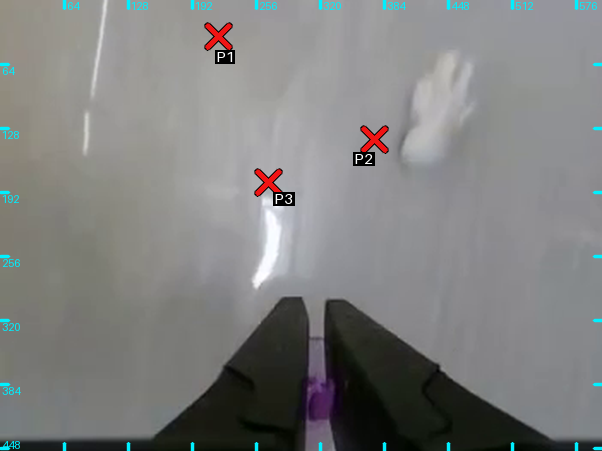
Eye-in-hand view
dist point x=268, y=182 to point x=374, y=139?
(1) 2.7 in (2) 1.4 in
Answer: 2
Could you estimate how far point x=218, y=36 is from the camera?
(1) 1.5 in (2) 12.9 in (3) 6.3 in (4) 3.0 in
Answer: 3
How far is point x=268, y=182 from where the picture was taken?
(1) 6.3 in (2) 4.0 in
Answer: 1
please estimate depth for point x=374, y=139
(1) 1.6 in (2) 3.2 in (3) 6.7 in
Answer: 3
